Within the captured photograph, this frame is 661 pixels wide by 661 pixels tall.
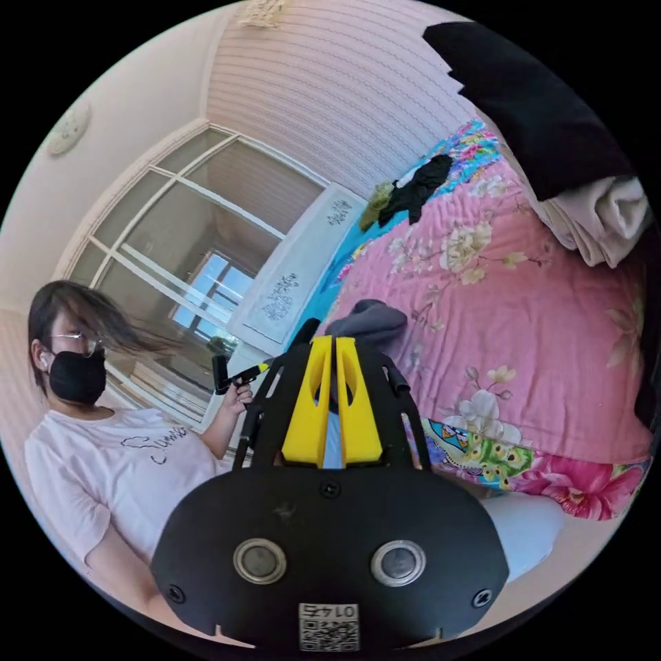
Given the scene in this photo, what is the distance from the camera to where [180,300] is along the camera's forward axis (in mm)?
1186

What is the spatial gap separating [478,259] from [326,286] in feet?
3.939

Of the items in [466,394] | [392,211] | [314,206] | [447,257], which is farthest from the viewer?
[314,206]

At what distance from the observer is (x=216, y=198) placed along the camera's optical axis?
1.319 metres

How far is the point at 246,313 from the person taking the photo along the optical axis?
141.8 cm

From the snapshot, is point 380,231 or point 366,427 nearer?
point 366,427

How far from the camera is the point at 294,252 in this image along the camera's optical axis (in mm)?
1575

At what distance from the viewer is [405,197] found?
2.896ft

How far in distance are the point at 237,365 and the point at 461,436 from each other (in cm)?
154.8

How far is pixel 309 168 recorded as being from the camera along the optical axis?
1.664m

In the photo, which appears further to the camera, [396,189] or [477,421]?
[396,189]

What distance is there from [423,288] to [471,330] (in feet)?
0.722

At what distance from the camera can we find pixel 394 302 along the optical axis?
0.562 metres

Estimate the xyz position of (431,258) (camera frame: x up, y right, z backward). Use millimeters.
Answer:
(237, 297, -508)

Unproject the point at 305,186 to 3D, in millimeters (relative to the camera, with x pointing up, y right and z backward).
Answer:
(1758, -314, -1837)

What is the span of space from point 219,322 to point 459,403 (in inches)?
63.23

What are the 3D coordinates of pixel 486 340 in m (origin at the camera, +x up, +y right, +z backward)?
(-0.005, 0.254, -0.259)

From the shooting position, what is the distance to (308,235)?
1.625 meters

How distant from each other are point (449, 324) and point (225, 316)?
1.584m

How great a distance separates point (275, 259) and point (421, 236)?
4.148 feet

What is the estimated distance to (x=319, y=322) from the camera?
113.4 cm

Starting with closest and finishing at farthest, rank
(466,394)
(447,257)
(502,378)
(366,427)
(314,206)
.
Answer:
(366,427), (502,378), (466,394), (447,257), (314,206)
